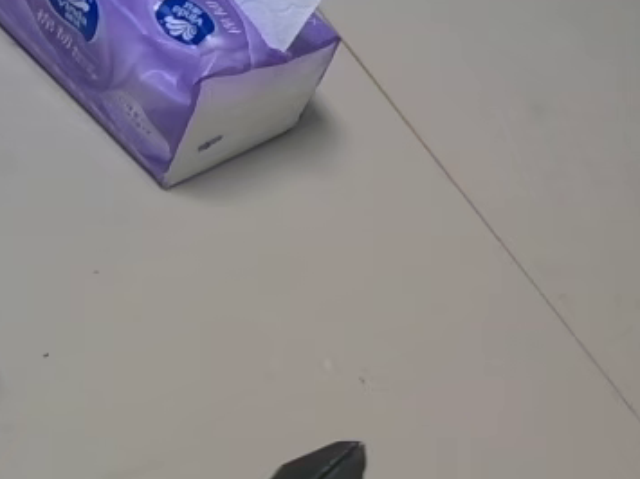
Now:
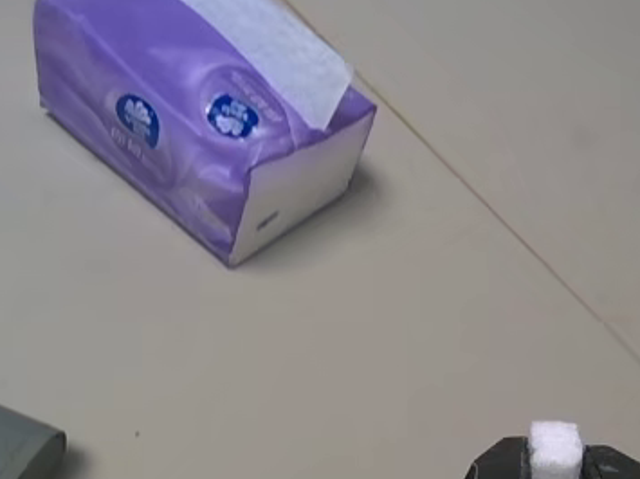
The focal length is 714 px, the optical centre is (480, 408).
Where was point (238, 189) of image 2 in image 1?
[184, 101]
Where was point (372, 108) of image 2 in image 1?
[334, 39]
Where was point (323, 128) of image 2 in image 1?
[283, 50]
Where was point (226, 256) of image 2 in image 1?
[160, 175]
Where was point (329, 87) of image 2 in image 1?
[294, 6]
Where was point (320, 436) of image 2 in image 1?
[249, 379]
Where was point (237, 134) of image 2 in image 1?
[188, 39]
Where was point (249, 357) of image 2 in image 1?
[179, 287]
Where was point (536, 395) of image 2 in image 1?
[475, 362]
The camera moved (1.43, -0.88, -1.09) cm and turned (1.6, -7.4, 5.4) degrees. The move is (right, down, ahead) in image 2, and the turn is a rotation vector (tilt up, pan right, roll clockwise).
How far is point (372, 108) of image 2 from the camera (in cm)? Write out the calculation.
Match in image 1: (334, 39)
Lens distortion: small
Corrected for the turn = (334, 39) rotated by (-1.6, 7.4, -5.4) degrees = (398, 82)
Parallax in x = 398 - 372 = 26 px
Pixels from centre = 398 - 480 = -82 px
Depth = (focal length * move right - pixels from centre * move ahead) / parallax = (714 * 1.43 - (-82) * (-1.09)) / 26 = (1021.02 - 89.38) / 26 = 931.64 / 26 = 35.8 cm
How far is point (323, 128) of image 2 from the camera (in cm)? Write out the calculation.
Match in image 1: (283, 50)
Lens distortion: small
Corrected for the turn = (283, 50) rotated by (-1.6, 7.4, -5.4) degrees = (351, 99)
Parallax in y = 99 - 128 = -29 px
Pixels from centre = 99 - 408 = -309 px
Depth = (focal length * move down - pixels from centre * move ahead) / parallax = (714 * (-0.88) - (-309) * (-1.09)) / (-29) = (-628.32 - 336.81) / (-29) = -965.13 / (-29) = 33.3 cm
